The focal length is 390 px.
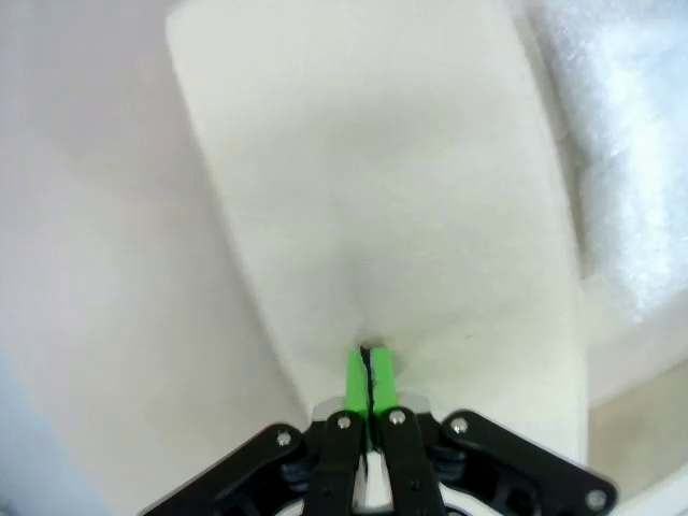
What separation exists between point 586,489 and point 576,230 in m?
0.199

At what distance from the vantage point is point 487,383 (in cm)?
14.9

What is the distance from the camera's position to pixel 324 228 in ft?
0.463

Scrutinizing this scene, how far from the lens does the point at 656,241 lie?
0.219 metres

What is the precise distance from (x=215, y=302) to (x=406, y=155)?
6.97 inches

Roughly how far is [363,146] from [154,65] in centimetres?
17.4

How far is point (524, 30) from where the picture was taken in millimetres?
187

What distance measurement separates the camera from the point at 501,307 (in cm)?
13.9

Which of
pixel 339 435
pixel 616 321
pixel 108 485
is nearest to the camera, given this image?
pixel 339 435

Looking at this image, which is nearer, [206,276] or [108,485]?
[206,276]

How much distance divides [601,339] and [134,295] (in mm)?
349

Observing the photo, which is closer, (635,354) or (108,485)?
(635,354)

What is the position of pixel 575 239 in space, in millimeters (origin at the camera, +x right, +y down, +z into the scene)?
(154, -16, 225)

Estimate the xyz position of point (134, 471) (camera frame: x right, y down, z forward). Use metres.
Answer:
(-0.209, 0.211, 0.316)

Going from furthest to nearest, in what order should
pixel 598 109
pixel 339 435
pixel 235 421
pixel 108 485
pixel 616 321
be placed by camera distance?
pixel 108 485 > pixel 235 421 > pixel 616 321 > pixel 598 109 > pixel 339 435

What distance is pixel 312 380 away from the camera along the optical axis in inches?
6.33

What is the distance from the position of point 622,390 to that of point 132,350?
0.404m

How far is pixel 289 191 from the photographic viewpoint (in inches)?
5.48

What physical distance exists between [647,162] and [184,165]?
0.312 meters

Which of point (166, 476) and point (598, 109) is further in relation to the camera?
point (166, 476)

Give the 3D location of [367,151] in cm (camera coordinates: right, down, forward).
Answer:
(0.9, -3.9, 13.1)

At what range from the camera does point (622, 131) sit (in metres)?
0.199

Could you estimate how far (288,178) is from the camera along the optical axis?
0.138m
